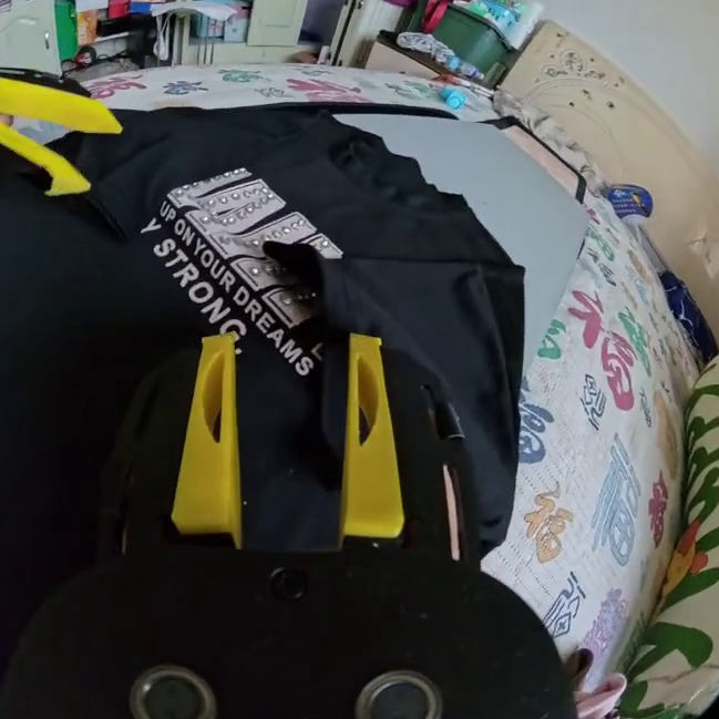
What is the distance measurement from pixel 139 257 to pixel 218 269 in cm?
9.0

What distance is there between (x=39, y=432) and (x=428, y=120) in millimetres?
1113

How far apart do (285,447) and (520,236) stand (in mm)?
644

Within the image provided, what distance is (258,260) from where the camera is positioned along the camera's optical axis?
0.314 m

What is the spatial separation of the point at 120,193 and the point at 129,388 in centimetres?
25.4

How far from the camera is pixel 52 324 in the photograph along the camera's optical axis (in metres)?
0.197

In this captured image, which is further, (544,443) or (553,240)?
(553,240)

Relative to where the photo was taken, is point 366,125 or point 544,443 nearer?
point 544,443

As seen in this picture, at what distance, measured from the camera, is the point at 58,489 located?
0.514 ft

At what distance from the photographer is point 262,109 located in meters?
0.462

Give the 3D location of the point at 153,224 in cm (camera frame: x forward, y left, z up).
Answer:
(28.4, 23.0, 15.6)

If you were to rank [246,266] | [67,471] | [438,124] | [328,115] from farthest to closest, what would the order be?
1. [438,124]
2. [328,115]
3. [246,266]
4. [67,471]

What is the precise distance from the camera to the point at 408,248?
0.411 m

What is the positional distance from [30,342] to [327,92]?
3.022ft

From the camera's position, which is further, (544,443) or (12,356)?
(544,443)

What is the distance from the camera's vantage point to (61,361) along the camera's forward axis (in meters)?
0.192

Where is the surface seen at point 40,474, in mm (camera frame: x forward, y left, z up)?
(152, 246, -98)

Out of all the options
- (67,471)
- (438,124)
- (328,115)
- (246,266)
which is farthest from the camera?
(438,124)

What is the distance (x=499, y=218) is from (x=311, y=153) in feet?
1.359

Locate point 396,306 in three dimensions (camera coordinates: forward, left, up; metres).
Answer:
(0.350, -0.042, 0.059)

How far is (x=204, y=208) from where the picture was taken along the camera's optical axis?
316mm

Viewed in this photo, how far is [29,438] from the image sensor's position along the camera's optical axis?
0.156 metres

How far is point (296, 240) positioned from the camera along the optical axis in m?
0.346
